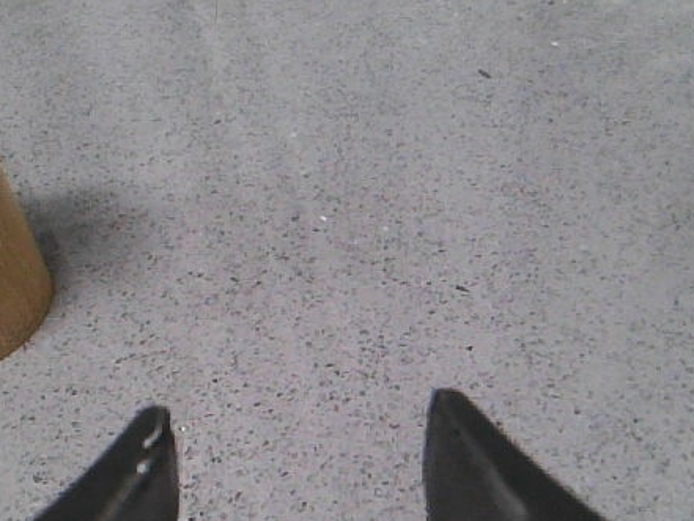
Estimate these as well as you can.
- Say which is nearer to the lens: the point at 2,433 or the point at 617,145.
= point at 2,433
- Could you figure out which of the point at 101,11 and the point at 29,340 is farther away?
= point at 101,11
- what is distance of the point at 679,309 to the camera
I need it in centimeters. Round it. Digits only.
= 34
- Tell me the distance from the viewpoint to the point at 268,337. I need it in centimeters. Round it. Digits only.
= 34
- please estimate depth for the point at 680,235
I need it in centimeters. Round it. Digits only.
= 37
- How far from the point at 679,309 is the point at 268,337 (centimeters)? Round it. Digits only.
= 17
